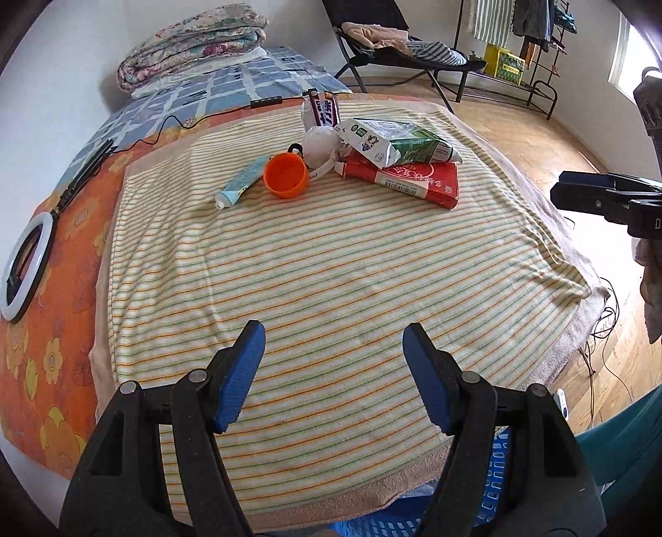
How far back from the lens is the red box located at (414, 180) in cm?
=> 26.0 centimetres
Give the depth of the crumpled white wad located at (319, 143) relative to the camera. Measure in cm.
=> 26.7 centimetres
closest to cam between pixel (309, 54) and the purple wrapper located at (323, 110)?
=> the purple wrapper located at (323, 110)
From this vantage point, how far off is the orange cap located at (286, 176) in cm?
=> 25.0 centimetres
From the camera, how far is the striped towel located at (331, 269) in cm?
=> 21.9 centimetres
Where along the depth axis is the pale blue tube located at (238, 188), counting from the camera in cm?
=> 25.0 centimetres
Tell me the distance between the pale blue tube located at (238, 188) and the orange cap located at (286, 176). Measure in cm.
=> 5.3 centimetres
